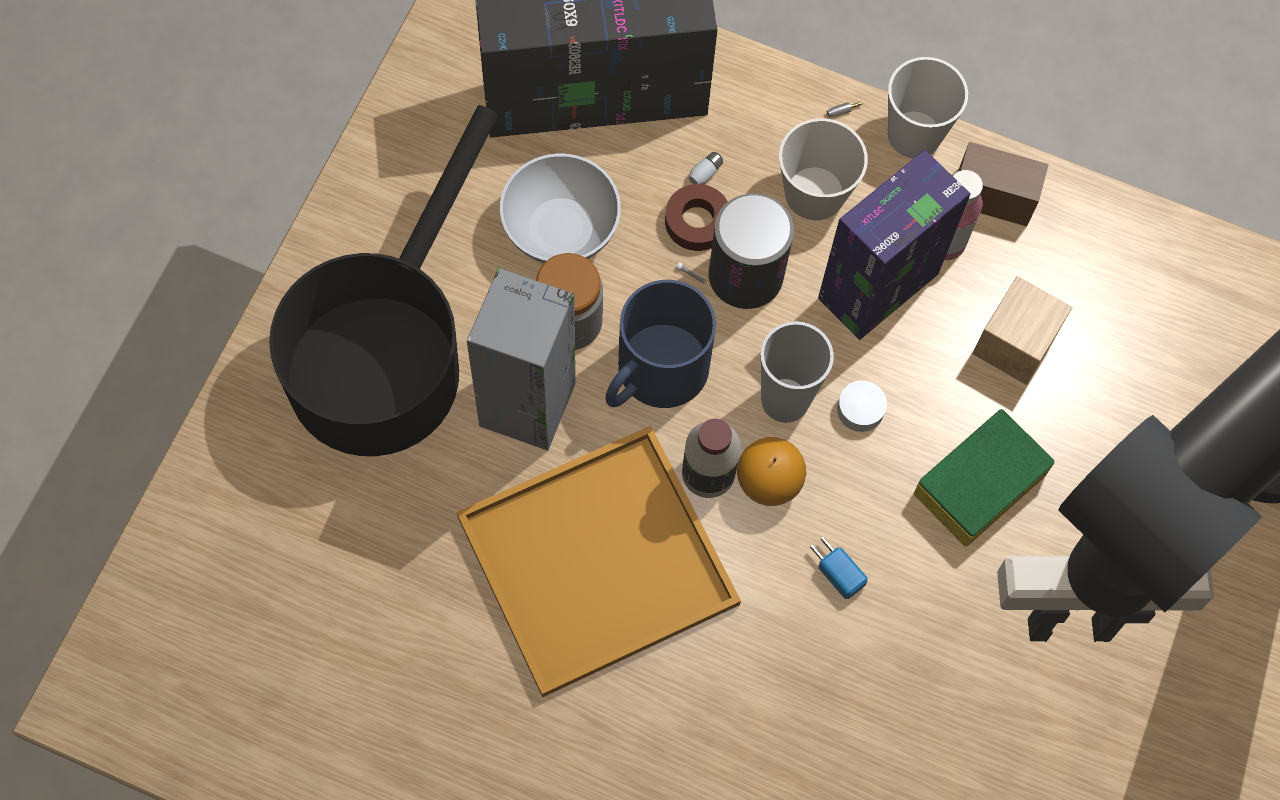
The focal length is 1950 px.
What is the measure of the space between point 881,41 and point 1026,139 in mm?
252

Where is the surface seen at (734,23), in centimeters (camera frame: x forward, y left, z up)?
(281.0, -13.6, 54.1)

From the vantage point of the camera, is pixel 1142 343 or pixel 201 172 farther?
pixel 201 172

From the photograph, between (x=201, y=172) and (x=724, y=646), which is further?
(x=201, y=172)

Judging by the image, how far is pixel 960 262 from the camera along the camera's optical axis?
6.350 ft

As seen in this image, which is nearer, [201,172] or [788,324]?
[788,324]

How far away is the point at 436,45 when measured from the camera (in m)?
2.009

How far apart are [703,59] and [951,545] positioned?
0.521 metres

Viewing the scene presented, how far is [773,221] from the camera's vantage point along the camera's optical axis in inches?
71.81

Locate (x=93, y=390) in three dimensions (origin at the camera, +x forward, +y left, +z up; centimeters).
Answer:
(258.4, 72.2, 1.3)

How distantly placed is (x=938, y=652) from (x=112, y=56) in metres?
1.581

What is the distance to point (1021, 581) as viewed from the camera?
1438 mm

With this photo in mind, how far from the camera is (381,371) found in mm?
1874

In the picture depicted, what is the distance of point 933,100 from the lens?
196.7cm

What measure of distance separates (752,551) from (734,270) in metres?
0.263

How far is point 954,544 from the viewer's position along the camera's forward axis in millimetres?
1830

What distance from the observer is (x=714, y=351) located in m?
1.894
